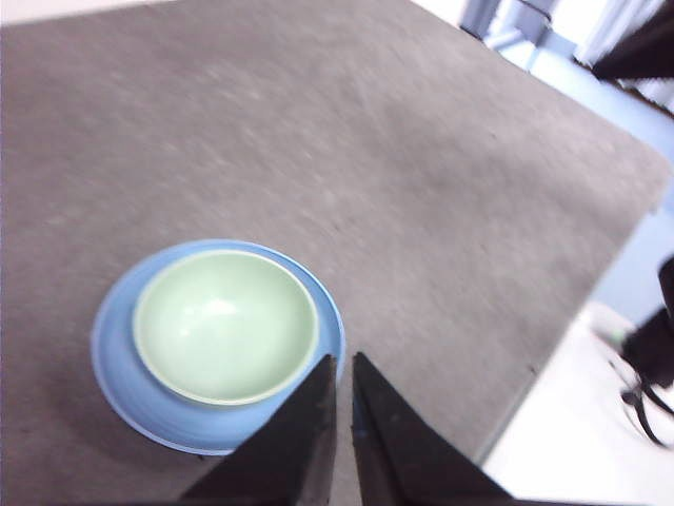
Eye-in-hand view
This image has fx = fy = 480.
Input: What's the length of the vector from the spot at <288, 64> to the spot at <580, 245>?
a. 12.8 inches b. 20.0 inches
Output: b
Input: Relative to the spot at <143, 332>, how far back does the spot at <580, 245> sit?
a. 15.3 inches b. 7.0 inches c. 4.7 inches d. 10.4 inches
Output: d
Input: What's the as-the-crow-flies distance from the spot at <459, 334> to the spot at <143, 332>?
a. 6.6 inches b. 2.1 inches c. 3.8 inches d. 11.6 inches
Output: d
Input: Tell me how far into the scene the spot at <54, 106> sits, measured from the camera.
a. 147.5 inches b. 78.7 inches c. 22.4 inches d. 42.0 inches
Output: c
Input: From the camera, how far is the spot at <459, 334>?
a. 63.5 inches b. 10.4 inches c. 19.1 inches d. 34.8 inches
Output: c
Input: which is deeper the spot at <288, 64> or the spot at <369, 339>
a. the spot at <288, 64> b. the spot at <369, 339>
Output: a
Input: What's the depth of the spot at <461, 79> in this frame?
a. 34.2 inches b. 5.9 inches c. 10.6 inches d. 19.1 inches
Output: a
